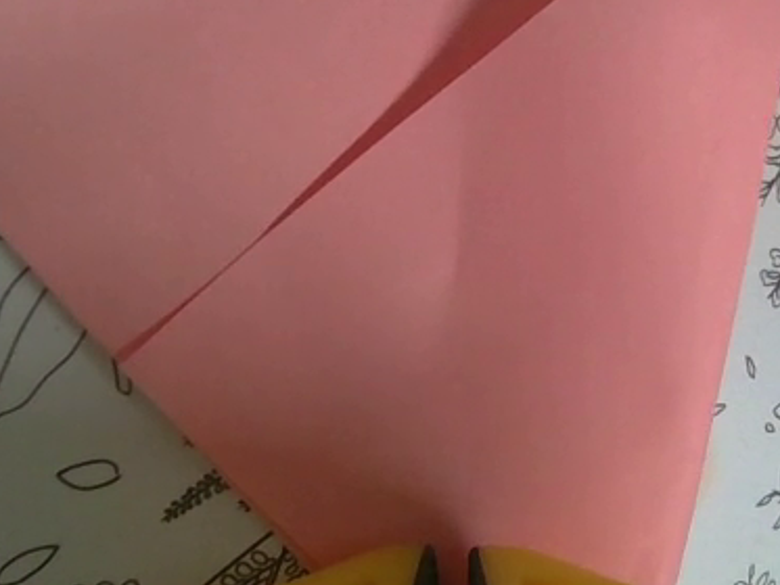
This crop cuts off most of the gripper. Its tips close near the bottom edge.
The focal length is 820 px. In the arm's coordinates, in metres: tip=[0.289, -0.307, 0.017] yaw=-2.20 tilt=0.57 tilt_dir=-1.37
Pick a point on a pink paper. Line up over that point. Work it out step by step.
Pink paper: pixel (467, 354)
Where the gripper would land: (446, 576)
Offset right in the image: about 0.002 m
Offset up in the image: about 0.026 m
Image right, in the arm's axes = (cos(yaw), sin(yaw)) = (cos(-2.20), sin(-2.20)) = (-0.589, -0.808)
Image up, in the arm's axes = (-sin(yaw), cos(yaw)) = (0.808, -0.589)
Move = offset right * image right + offset up * image up = 0.002 * (-0.589, -0.808) + 0.026 * (0.808, -0.589) = (0.020, -0.017) m
New position = tip + move = (0.289, -0.307) + (0.020, -0.017) = (0.309, -0.324) m
Length of the move = sqrt(0.020^2 + (-0.017)^2) = 0.026 m
Lined up before moving (within 0.02 m)? 0.026 >= 0.02, so no
